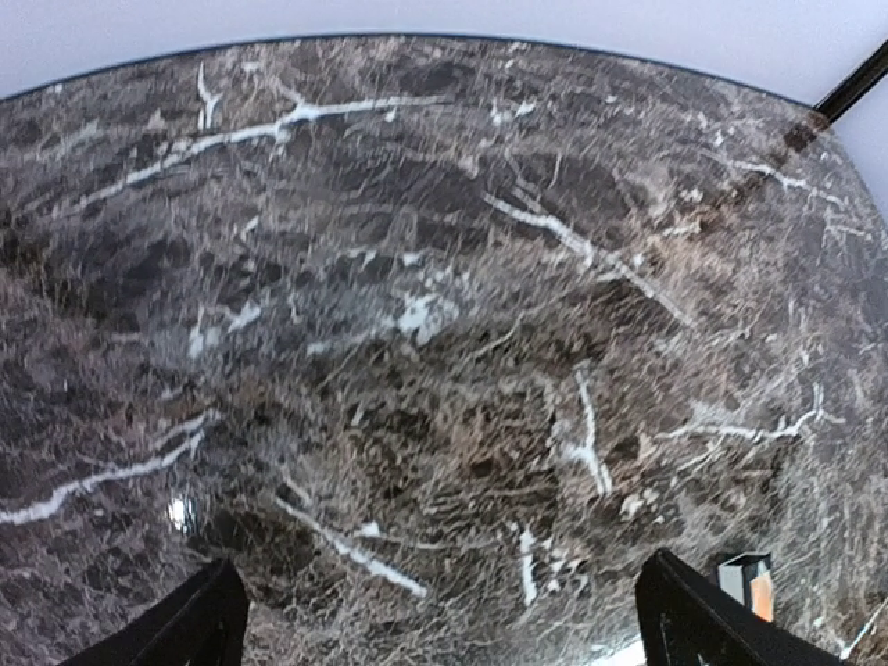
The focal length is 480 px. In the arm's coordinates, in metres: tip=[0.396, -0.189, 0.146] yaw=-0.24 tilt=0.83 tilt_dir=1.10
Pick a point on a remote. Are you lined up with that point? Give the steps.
Remote: at (747, 566)
Spot straight below the gripper: (377, 549)
Gap right in the picture ≈ 0.212 m
Gap up in the picture ≈ -0.034 m
Picture right, in the arm's axes = (cos(yaw), sin(yaw)) = (cos(-0.24), sin(-0.24)) = (0.971, -0.238)
Picture up, in the arm's axes = (-sin(yaw), cos(yaw)) = (0.238, 0.971)
Move = gap right × picture right + gap up × picture up = 0.212 × (0.971, -0.238) + (-0.034) × (0.238, 0.971) = (0.198, -0.083) m
Target = tip + move = (0.396, -0.189) + (0.198, -0.083) = (0.594, -0.272) m
Distance to move = √(0.198² + (-0.083)²) = 0.215 m
Lined up (within 0.02 m)? 0.215 ≥ 0.02, so no
